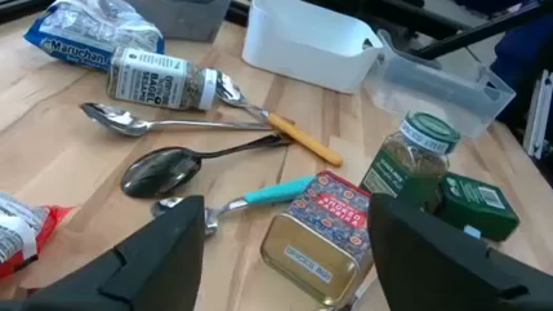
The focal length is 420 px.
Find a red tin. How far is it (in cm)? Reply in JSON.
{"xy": [321, 232], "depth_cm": 27.6}
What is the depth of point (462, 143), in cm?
59.7
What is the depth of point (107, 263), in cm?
6.9
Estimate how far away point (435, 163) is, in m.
0.32
